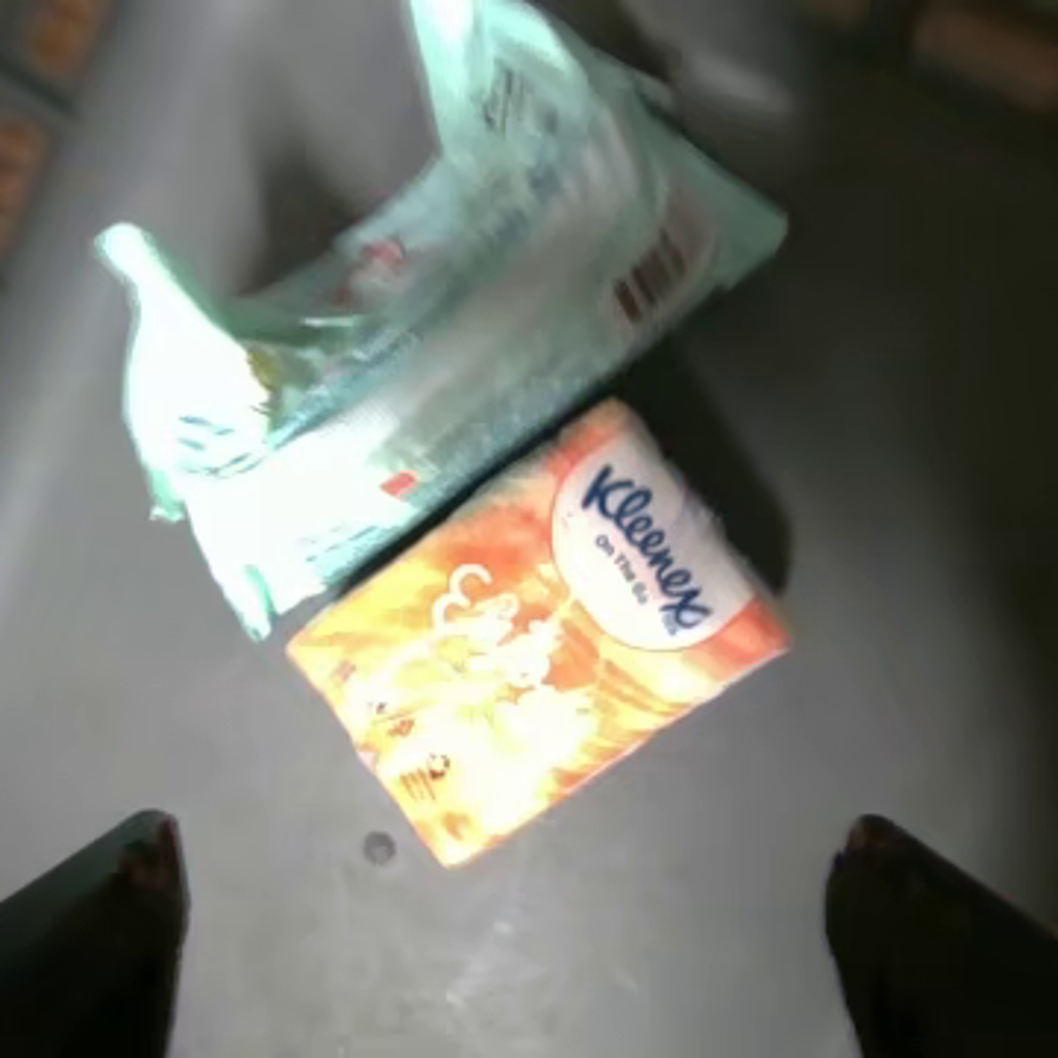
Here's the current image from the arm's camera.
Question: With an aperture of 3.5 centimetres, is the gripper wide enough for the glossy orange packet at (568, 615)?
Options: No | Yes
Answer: No

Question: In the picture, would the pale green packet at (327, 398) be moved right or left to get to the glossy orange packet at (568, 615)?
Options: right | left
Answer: right

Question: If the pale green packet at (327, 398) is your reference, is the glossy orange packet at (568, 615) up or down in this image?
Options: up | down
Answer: down

